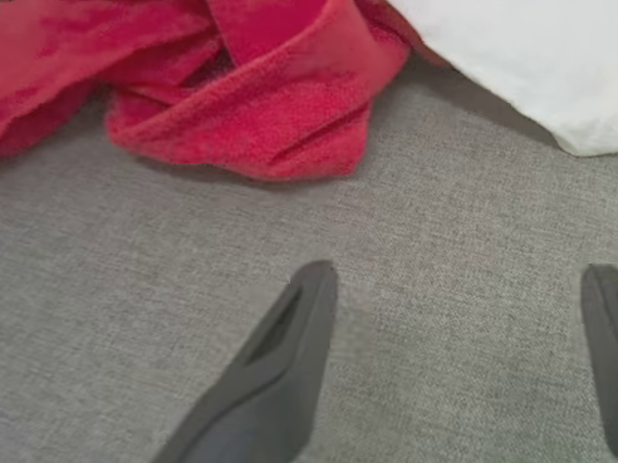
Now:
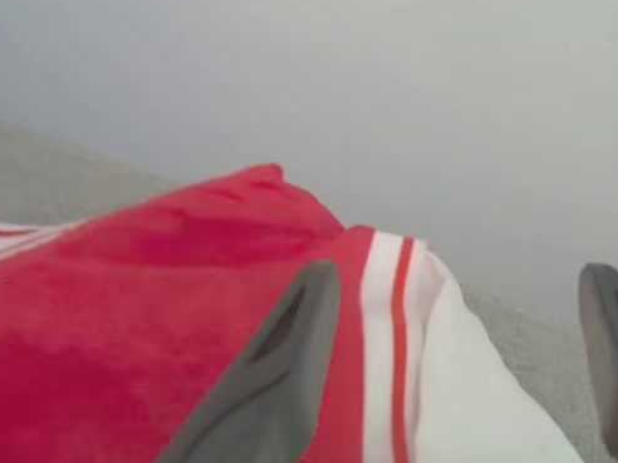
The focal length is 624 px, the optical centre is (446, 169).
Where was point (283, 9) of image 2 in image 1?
out of view
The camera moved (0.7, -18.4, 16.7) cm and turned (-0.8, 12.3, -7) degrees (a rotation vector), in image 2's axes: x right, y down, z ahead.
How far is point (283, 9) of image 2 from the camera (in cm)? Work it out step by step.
Same point in image 1: out of view, so can't triangulate
Estimated depth ≈ 30.2 cm
